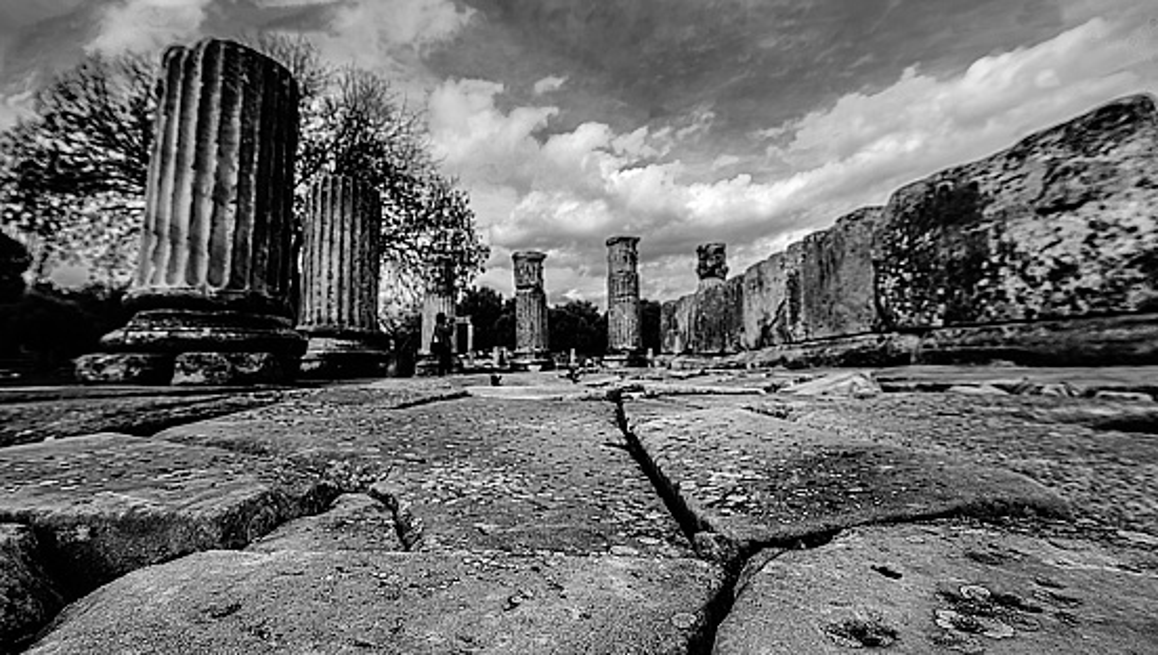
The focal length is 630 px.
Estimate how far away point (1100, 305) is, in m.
2.208
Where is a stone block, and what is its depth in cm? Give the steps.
Location: (233, 368)
Opposite edges: (175, 370), (296, 368)
Size in the image = √((296 - 175)² + (370 - 368)²) = 121 px
Physical size ≈ 64.3 cm
Depth = focal length × physical size / size in the image = 630 × 64.3 / 121 = 334.8 cm
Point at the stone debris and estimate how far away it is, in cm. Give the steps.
Location: (838, 387)
Opposite edges: (781, 389), (880, 385)
Size in the image = √((880 - 781)² + (389 - 385)²) = 99 px
Physical size ≈ 40.9 cm
Depth = focal length × physical size / size in the image = 630 × 40.9 / 99 = 260.3 cm
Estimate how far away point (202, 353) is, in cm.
330.1
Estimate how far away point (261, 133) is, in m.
3.762
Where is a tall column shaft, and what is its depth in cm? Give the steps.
Location: (212, 229)
Opposite edges: (191, 381), (238, 45)
Size in the image = √((238 - 191)² + (381 - 45)²) = 339 px
Physical size ≈ 194.5 cm
Depth = focal length × physical size / size in the image = 630 × 194.5 / 339 = 361.5 cm
